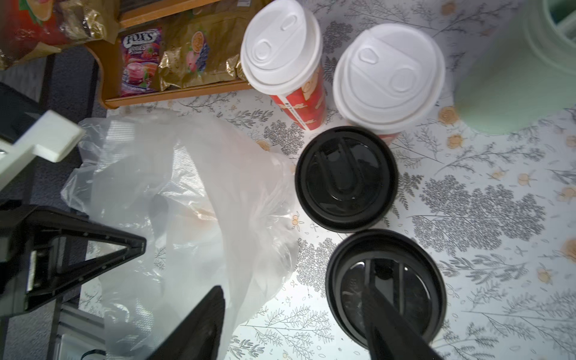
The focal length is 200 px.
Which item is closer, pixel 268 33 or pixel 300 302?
pixel 268 33

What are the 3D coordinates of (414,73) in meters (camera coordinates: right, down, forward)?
(0.100, -0.081, 0.163)

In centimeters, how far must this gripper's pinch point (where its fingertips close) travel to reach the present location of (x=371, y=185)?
10.4

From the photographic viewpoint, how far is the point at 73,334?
1.607 feet

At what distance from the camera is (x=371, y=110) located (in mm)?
169

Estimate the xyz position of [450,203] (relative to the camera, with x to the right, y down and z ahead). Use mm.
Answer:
(236, 31, 298)

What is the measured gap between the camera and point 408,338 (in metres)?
0.064

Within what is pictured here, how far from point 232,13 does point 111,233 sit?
1.260 feet

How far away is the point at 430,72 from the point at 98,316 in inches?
29.40

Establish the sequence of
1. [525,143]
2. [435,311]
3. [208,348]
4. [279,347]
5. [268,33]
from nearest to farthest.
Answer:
[208,348] → [435,311] → [268,33] → [525,143] → [279,347]

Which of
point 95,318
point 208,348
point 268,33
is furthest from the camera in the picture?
point 95,318

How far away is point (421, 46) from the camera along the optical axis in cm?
16.2

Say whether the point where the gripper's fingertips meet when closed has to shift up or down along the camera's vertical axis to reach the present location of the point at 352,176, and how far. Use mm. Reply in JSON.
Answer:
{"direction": "up", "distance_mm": 54}

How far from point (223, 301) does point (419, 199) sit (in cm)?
31.6

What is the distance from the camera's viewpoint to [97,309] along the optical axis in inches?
18.75

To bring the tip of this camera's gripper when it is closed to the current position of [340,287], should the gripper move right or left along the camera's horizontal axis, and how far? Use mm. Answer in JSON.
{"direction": "right", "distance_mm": 39}

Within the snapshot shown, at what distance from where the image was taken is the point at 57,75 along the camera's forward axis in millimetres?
492

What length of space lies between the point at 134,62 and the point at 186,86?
0.165m

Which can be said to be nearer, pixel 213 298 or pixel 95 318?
pixel 213 298

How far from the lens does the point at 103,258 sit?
177 millimetres

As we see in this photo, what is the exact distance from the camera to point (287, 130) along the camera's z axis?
1.262ft

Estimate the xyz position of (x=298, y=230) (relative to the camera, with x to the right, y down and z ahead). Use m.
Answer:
(0.014, 0.081, 0.359)

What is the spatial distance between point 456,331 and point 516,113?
0.274m

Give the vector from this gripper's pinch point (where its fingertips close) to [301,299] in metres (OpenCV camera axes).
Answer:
(0.018, 0.138, 0.249)

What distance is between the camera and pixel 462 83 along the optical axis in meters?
0.291

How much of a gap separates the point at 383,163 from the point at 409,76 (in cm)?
7.0
